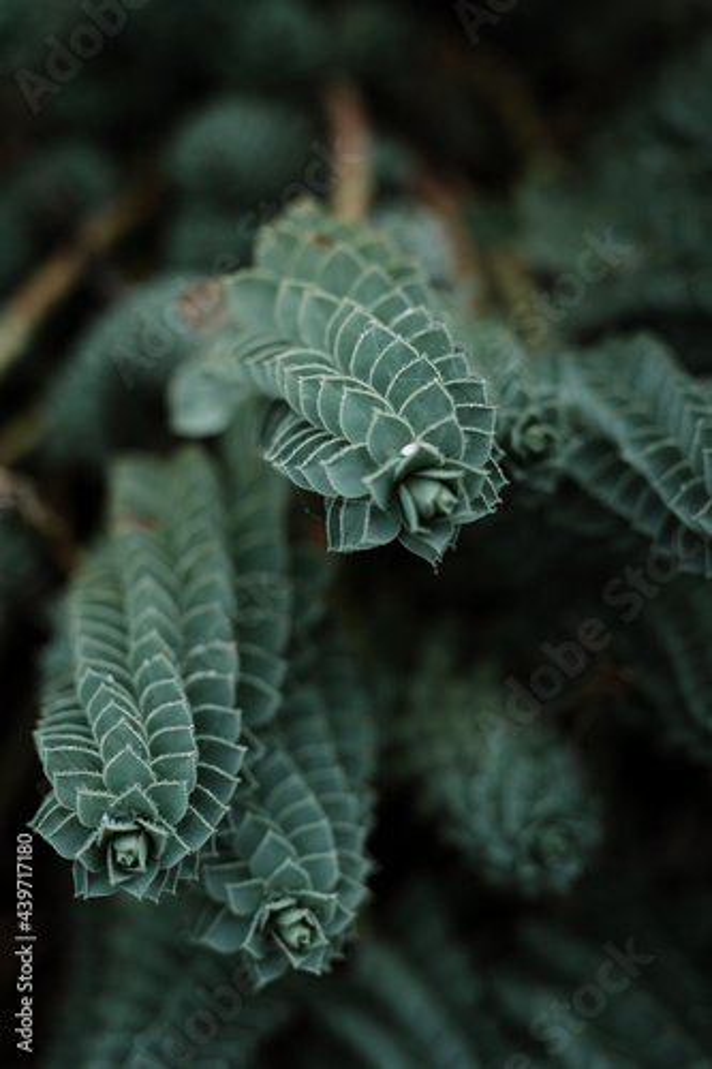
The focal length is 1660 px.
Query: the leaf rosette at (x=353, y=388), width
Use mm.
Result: 50 mm
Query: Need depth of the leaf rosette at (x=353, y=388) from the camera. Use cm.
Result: 37.3 cm
